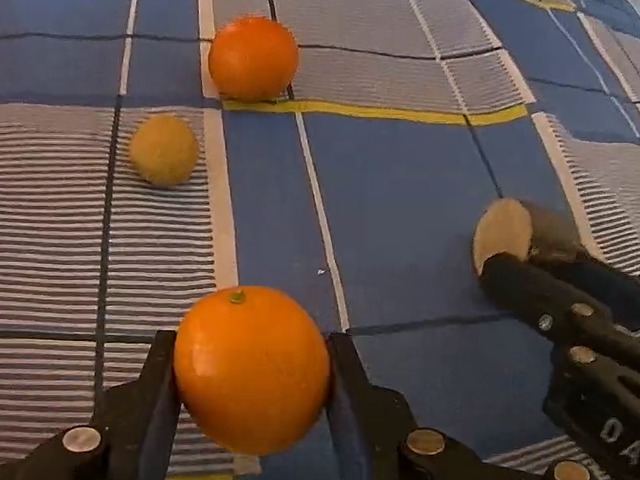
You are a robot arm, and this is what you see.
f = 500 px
If the small yellowish-brown fruit @ (162, 149) were dragged vertically to the bottom of the photo, would the bottom-left quarter contain it?

yes

Say someone nudges the small yellowish-brown fruit @ (162, 149) straight toward the middle of the picture. Would it slide right or left?

right

